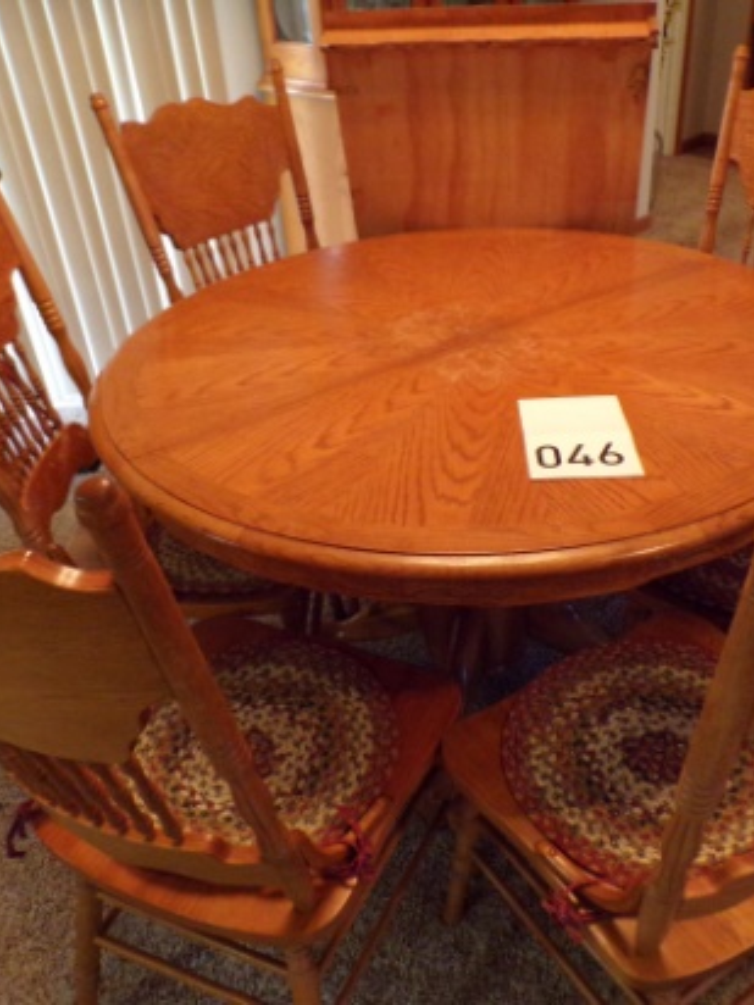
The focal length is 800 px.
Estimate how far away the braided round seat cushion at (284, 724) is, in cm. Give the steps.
Endpoints: (133, 748), (396, 750)
Real size ≈ 34.8 cm
Size in pixels = √((396 - 133)² + (750 - 748)²) = 263 px
Distance = focal length × real size / size in pixels = 800 × 34.8 / 263 = 105.9 cm
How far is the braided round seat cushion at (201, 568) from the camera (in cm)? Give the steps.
Endpoints: (146, 523), (275, 591)
Real size ≈ 25.2 cm
Size in pixels = √((275 - 146)² + (591 - 523)²) = 146 px
Distance = focal length × real size / size in pixels = 800 × 25.2 / 146 = 138.1 cm
